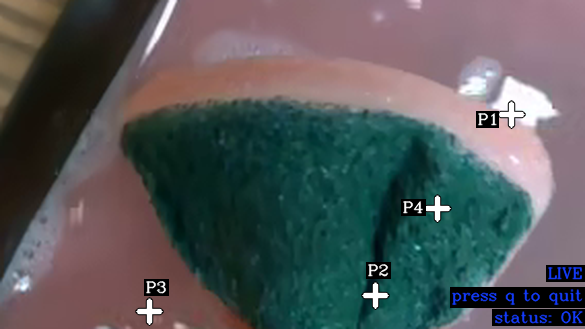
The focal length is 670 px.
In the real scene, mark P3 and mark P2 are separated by 0.093 metres, point to point.
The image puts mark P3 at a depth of 0.159 metres.
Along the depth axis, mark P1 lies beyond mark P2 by 0.088 metres.
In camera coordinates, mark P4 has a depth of 0.079 metres.
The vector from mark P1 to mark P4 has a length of 0.098 metres.
